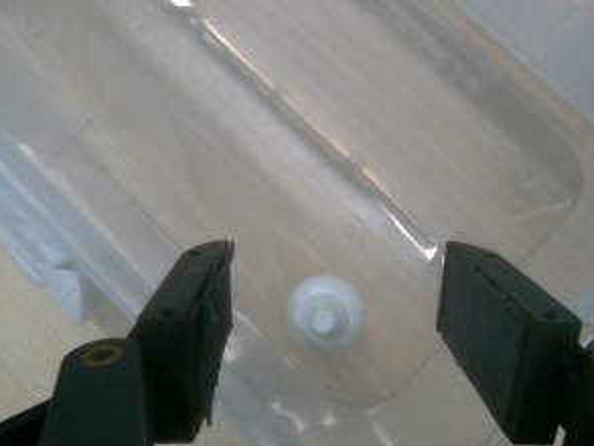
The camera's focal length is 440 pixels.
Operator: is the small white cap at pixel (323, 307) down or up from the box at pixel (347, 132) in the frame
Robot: down
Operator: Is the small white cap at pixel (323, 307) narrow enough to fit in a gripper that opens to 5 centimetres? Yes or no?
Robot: yes
